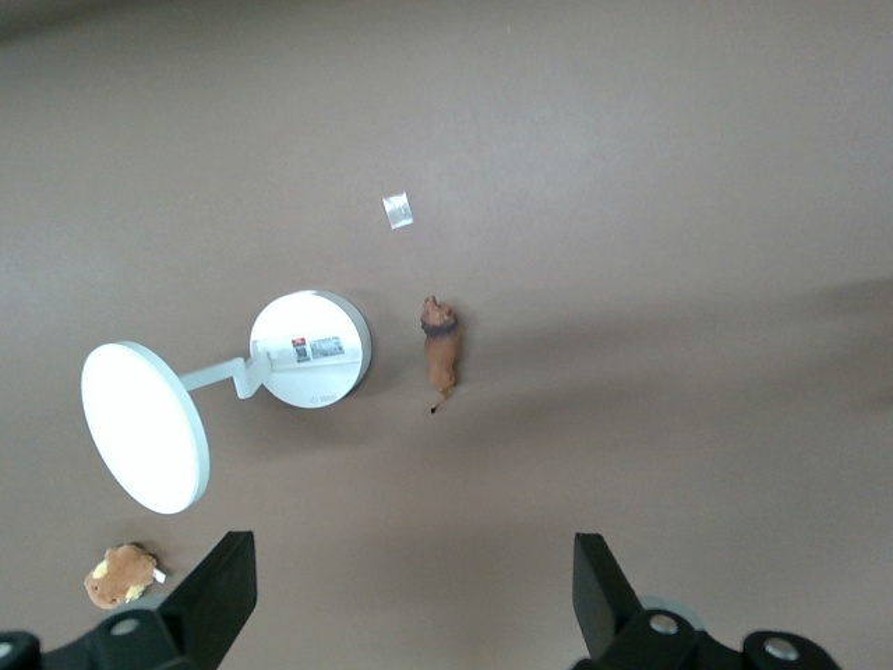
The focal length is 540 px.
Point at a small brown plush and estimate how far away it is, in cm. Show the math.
Location: (123, 574)
Endpoints: (109, 550), (133, 599)
Span in pixels = √((133 − 109)² + (599 − 550)²) = 55 px
True span ≈ 6.4 cm
Depth = focal length × true span ÷ span in pixels = 540 × 6.4 ÷ 55 = 62.8 cm
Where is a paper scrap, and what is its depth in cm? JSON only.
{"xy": [398, 211], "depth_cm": 53.8}
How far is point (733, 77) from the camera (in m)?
0.480
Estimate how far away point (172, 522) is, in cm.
63.6
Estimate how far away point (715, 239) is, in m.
0.507
